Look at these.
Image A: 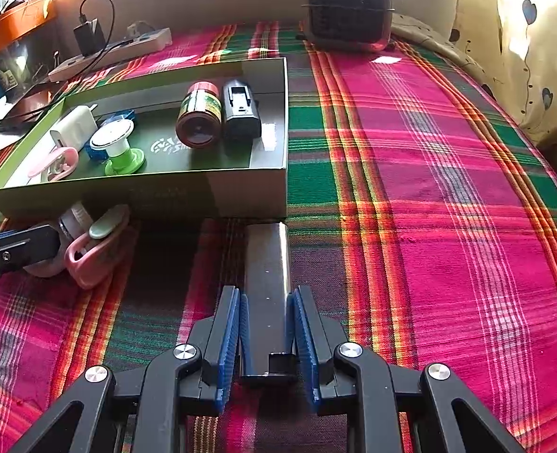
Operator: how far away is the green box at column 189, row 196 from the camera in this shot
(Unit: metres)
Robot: Depth: 0.148 metres.
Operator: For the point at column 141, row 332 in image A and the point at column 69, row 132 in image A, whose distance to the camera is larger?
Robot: The point at column 69, row 132 in image A is more distant.
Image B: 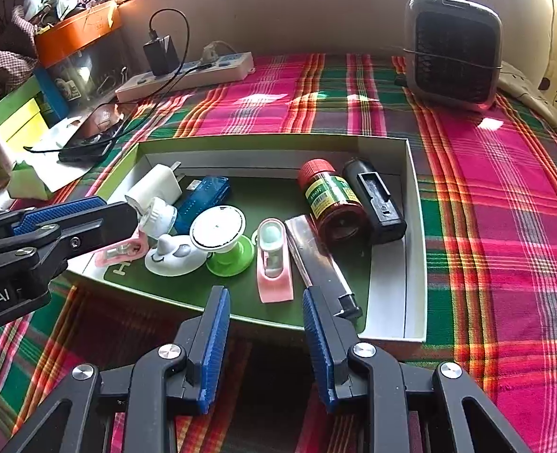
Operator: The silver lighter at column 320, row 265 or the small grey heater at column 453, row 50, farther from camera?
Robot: That's the small grey heater.
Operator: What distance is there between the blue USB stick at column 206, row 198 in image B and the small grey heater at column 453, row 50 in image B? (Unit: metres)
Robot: I get 0.302 metres.
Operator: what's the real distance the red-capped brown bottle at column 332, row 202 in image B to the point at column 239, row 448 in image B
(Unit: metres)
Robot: That's roughly 0.145 metres.
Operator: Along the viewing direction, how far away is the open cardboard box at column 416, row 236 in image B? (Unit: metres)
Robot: The depth is 0.153 metres.
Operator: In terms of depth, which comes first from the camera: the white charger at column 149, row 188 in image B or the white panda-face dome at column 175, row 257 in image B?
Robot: The white panda-face dome is closer.
